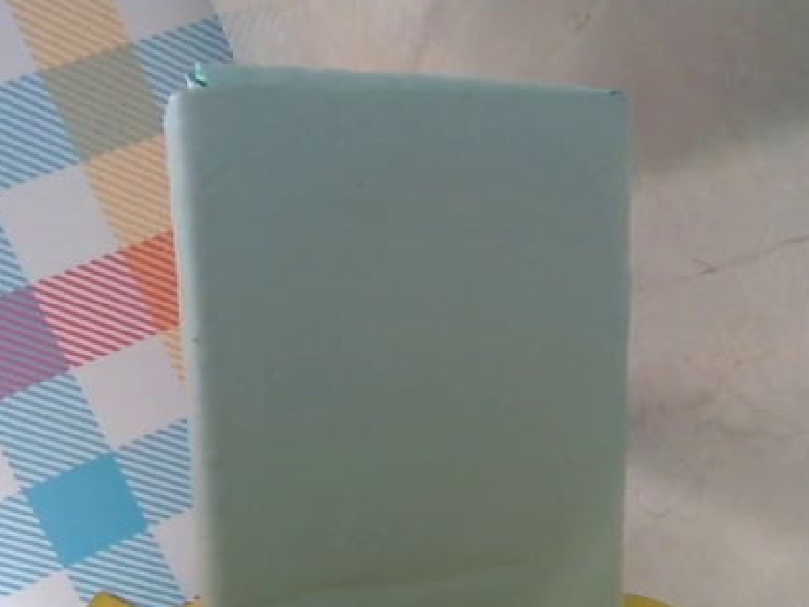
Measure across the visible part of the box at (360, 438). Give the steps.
True span ≈ 4.1 cm
Opposite edges: (193, 438), (625, 438)
Span in pixels = 625 - 193 = 432 px
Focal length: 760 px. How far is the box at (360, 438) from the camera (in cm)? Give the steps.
Distance from the camera = focal length × true span / span in pixels = 760 × 4.1 / 432 = 7.2 cm
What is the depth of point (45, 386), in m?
0.708
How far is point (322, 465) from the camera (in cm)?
6.8
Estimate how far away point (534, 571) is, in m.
0.074
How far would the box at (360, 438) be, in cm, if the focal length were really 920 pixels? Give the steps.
Distance from the camera = focal length × true span / span in pixels = 920 × 4.1 / 432 = 8.7 cm
